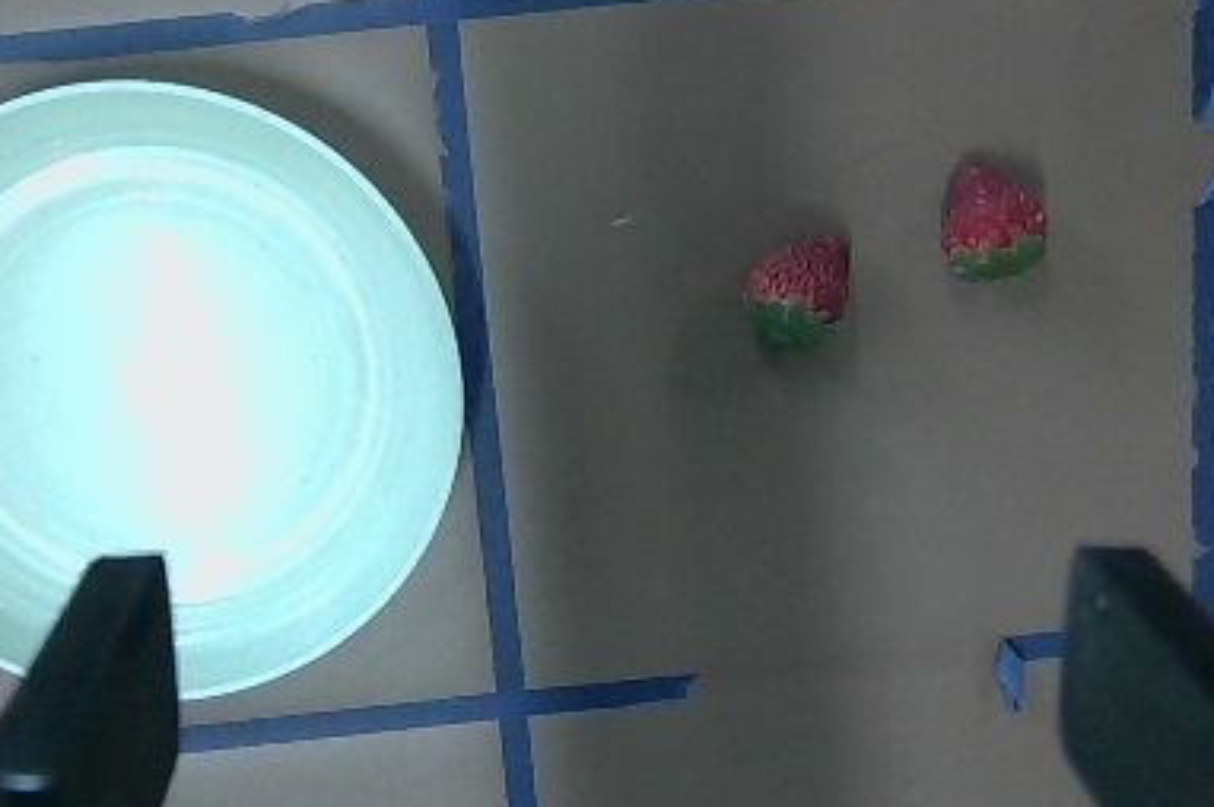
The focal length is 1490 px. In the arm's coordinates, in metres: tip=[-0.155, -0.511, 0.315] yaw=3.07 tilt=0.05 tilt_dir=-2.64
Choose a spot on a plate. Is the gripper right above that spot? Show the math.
Plate: at (135, 322)
Going straight down, the gripper lands at: (523, 178)
Gap right in the picture ≈ -0.123 m
Gap up in the picture ≈ -0.043 m
Picture right, in the arm's axes = (cos(yaw), sin(yaw)) = (cos(3.07), sin(3.07)) = (-0.997, 0.072)
Picture up, in the arm's axes = (-sin(yaw), cos(yaw)) = (-0.072, -0.997)
Move = gap right * picture right + gap up * picture up = -0.123 * (-0.997, 0.072) + (-0.043) * (-0.072, -0.997) = (0.126, 0.034) m
New position = tip + move = (-0.155, -0.511) + (0.126, 0.034) = (-0.029, -0.477) m
Distance to move = sqrt(0.126^2 + 0.034^2) = 0.131 m
Lined up (within 0.02 m)? 0.131 >= 0.02, so no
